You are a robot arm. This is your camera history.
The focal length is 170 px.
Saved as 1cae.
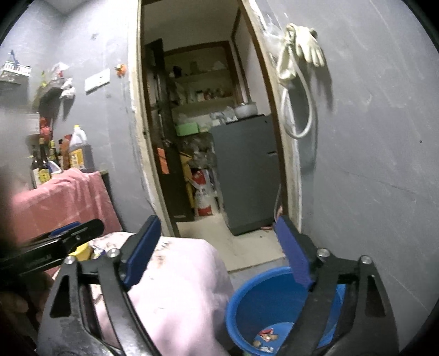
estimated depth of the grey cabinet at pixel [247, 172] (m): 1.2
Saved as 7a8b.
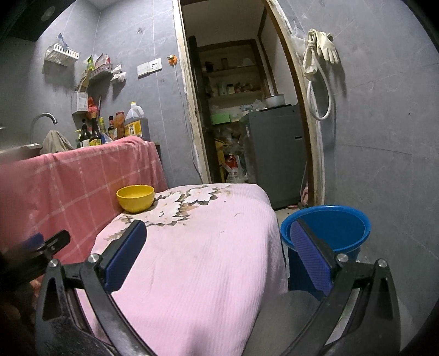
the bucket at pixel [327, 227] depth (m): 0.5
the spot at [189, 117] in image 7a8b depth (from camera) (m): 0.9
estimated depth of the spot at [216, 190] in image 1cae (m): 1.8
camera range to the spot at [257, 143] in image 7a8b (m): 1.3
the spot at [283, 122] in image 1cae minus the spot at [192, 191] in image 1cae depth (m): -1.1
